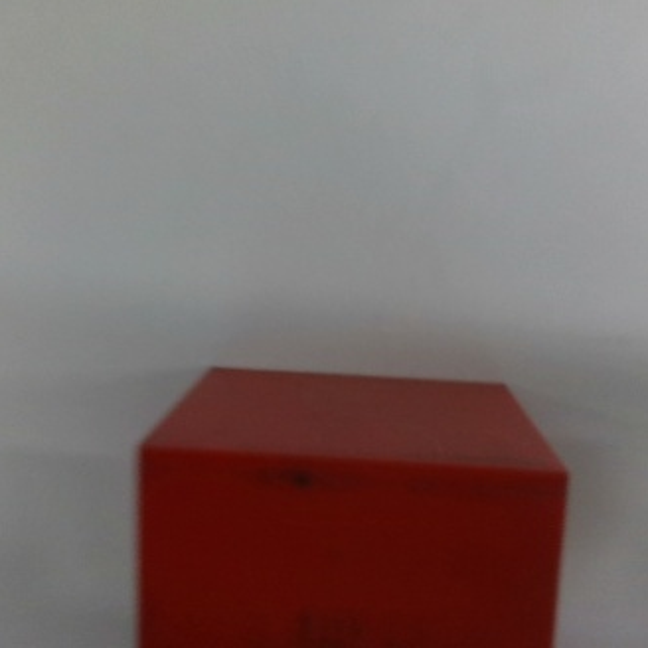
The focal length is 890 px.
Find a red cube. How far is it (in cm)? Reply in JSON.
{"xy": [354, 496], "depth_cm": 10.8}
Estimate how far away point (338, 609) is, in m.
0.109
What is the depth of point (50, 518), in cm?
15.9
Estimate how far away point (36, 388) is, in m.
0.156
